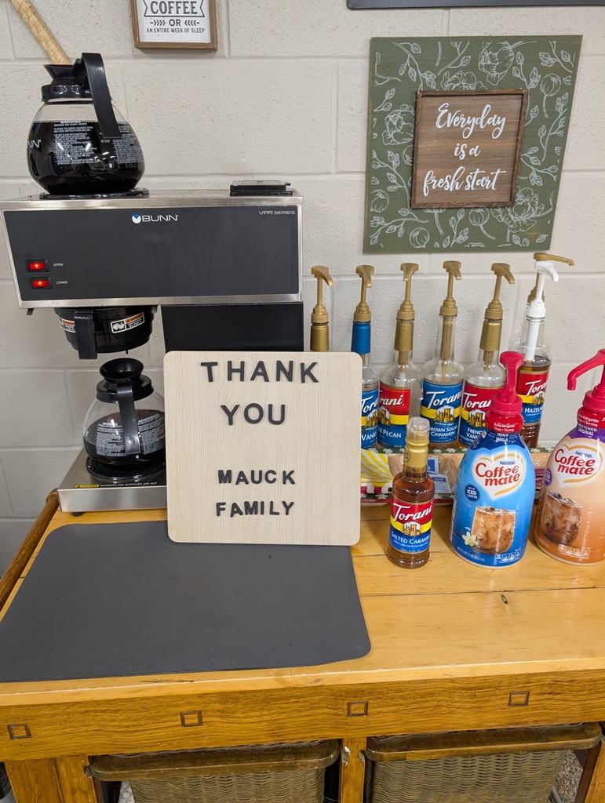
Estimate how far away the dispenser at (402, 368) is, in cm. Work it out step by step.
Edges: (411, 262), (394, 452)
Actual size: about 34.6 cm
Size in pixels = sqrt((411 - 394)^2 + (452 - 262)^2) = 191 px
Focal length: about 560 px
Depth = focal length * actual size / size in pixels = 560 * 34.6 / 191 = 101.4 cm
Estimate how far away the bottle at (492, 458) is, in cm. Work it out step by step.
Edges: (512, 351), (485, 567)
Actual size: about 31.2 cm
Size in pixels = sqrt((512 - 485)^2 + (567 - 351)^2) = 218 px
Depth = focal length * actual size / size in pixels = 560 * 31.2 / 218 = 80.1 cm
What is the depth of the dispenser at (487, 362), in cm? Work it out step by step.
Edges: (509, 265), (464, 447)
Actual size: about 34.8 cm
Size in pixels = sqrt((509 - 464)^2 + (447 - 265)^2) = 187 px
Depth = focal length * actual size / size in pixels = 560 * 34.8 / 187 = 104.2 cm
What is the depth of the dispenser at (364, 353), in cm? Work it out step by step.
Edges: (361, 264), (370, 449)
Actual size: about 34.4 cm
Size in pixels = sqrt((370 - 361)^2 + (449 - 264)^2) = 185 px
Depth = focal length * actual size / size in pixels = 560 * 34.4 / 185 = 104.1 cm
